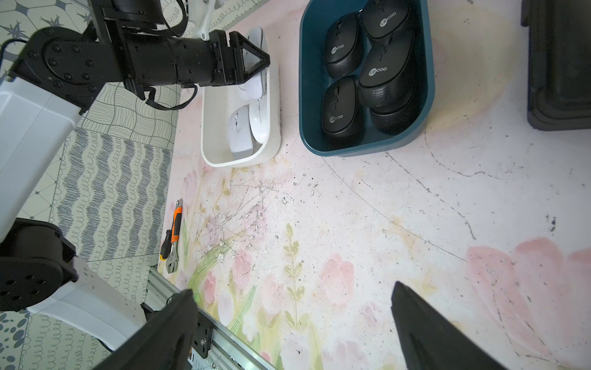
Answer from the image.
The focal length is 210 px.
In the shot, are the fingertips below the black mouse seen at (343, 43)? Yes.
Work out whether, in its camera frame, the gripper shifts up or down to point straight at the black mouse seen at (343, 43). Up.
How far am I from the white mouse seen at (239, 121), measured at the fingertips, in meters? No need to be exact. ~0.42 m.
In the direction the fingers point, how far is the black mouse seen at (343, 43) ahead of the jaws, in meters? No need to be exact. ~0.30 m.
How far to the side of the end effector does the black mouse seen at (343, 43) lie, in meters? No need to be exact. 0.07 m to the right.
